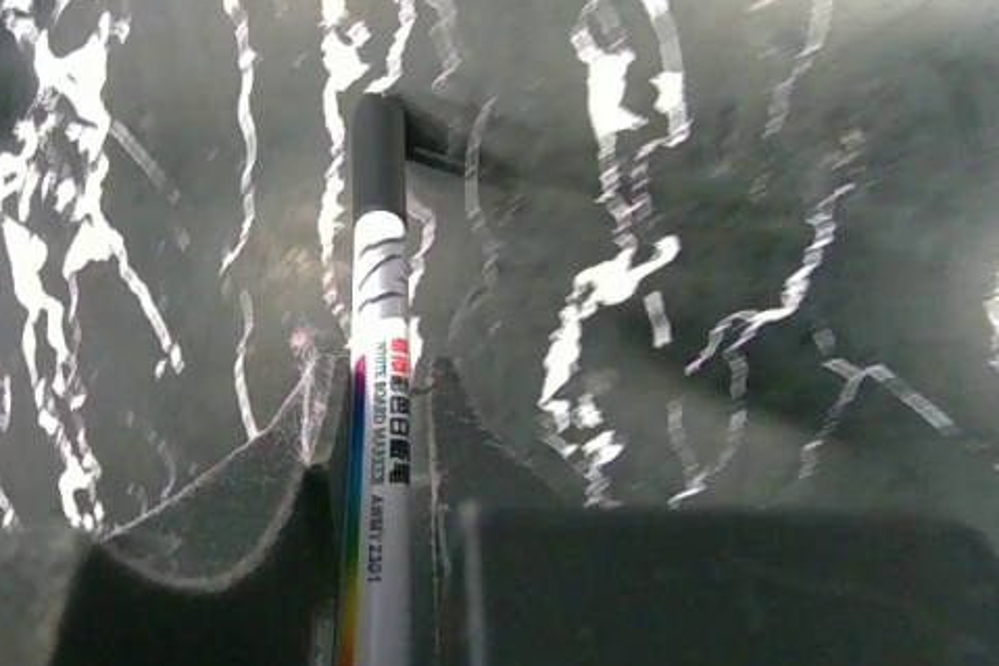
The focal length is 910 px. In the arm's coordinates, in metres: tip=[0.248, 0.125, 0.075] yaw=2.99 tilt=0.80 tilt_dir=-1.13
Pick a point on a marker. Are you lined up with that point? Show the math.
Marker: pixel (374, 648)
Going straight down, the gripper lands at: (385, 377)
Offset right in the picture ≈ 0.023 m
Offset up in the picture ≈ -0.018 m
Picture right, in the arm's axes = (cos(yaw), sin(yaw)) = (cos(2.99), sin(2.99)) = (-0.989, 0.151)
Picture up, in the arm's axes = (-sin(yaw), cos(yaw)) = (-0.151, -0.989)
Move = offset right × picture right + offset up × picture up = 0.023 × (-0.989, 0.151) + (-0.018) × (-0.151, -0.989) = (-0.020, 0.021) m
Target = tip + move = (0.248, 0.125) + (-0.020, 0.021) = (0.228, 0.146) m
Distance to move = √((-0.020)² + 0.021²) = 0.029 m
Lined up (within 0.02 m)? 0.029 ≥ 0.02, so no
